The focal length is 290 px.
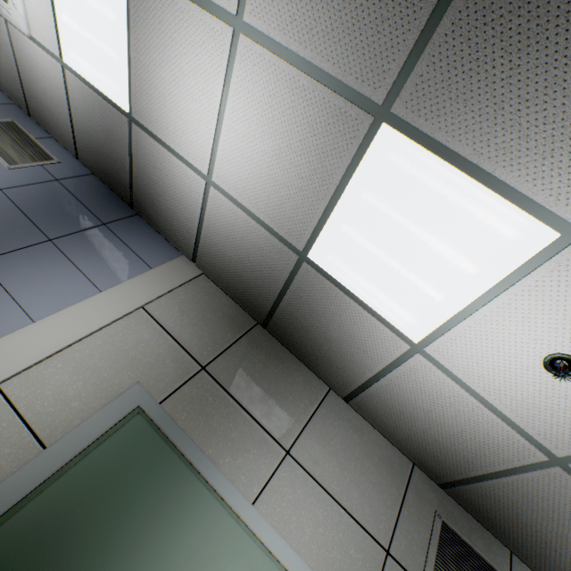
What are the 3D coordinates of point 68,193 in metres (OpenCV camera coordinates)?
(-2.30, -0.98, 3.03)

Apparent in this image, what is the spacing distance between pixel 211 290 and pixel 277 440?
1495 mm

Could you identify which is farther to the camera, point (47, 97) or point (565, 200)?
point (47, 97)

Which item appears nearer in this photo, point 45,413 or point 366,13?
point 366,13

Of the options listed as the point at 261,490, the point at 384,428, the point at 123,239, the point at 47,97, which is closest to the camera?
the point at 261,490

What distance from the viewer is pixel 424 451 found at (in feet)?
7.54

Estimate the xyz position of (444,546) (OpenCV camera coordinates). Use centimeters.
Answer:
(117, 192, 210)

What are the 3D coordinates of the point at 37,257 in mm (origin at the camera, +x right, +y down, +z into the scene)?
(-2115, -240, 2439)

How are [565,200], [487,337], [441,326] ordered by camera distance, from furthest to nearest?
[441,326], [487,337], [565,200]

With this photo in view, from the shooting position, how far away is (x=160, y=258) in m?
2.90

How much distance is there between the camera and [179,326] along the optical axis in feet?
8.20

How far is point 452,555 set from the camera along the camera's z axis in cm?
208

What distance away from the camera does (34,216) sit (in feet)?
8.83

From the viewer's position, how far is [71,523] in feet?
5.01

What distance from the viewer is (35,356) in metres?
1.94

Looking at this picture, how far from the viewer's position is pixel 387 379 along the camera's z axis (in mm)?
2174

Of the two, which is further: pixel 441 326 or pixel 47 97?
pixel 47 97

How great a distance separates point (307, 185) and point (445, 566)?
9.25 feet

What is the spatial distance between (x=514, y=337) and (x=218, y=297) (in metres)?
2.32

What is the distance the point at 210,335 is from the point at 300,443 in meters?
1.16

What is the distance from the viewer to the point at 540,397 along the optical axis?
160cm

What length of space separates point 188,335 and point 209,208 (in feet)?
3.66

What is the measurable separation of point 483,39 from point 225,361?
2.45m
